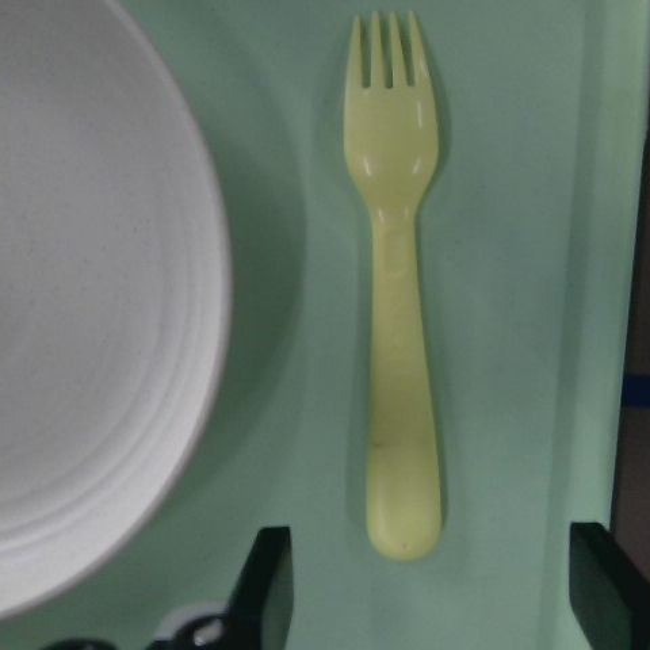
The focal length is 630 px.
### Relative to the claw's center line in the wrist camera, how far up or down is the rectangular mint-green tray near 531,206, in m? Roughly is fine. Answer in a sentence.
In the tool frame, the up-or-down offset from the tool line to the rectangular mint-green tray near 531,206 is 0.09 meters up.

### According to the camera on the gripper, do we move up or down to point at the plate near 88,236? Answer in a sentence.
In the wrist camera image, pointing straight at the plate near 88,236 requires the gripper to move up.

### Measure the gap from the fingertips to the fork near 389,118. Use m. Roughly is fine. Tell me briefly.
Distance from the fingertips to the fork near 389,118: 0.11 meters.

### Before grasping the plate near 88,236, should you move the gripper right? Reply YES or NO.
NO

### how far is the rectangular mint-green tray near 531,206 off the gripper centerline, left or right, in m? Roughly is fine. Answer in a sentence.
The lateral move that lines the hand up with the rectangular mint-green tray near 531,206 is 0.03 meters right.

